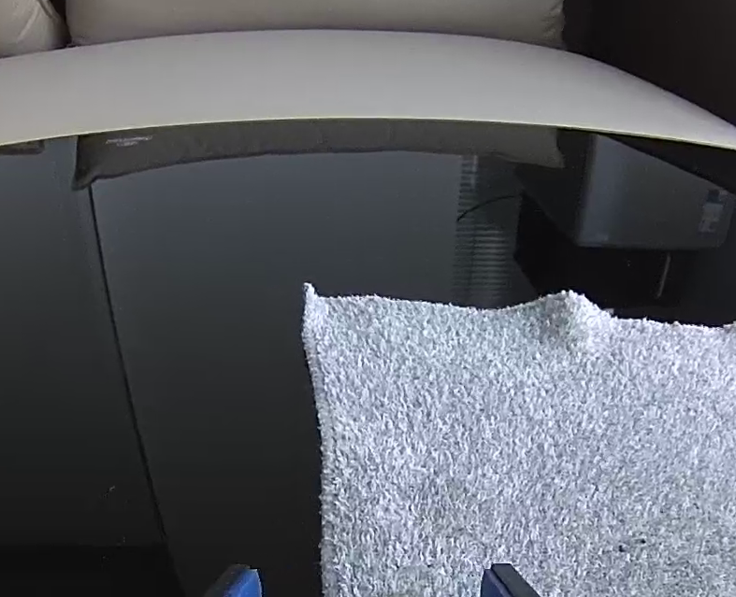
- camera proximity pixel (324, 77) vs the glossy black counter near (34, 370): The glossy black counter near (34, 370).
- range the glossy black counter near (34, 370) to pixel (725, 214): 42.7 centimeters.
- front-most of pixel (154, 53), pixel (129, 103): Pixel (129, 103).
